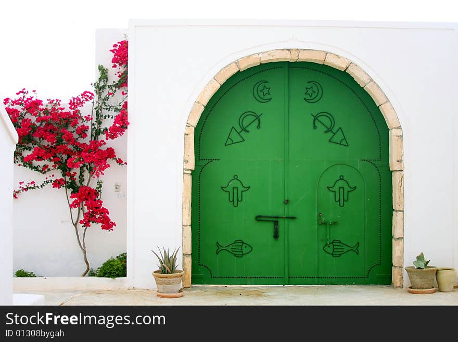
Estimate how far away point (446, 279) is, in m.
6.039
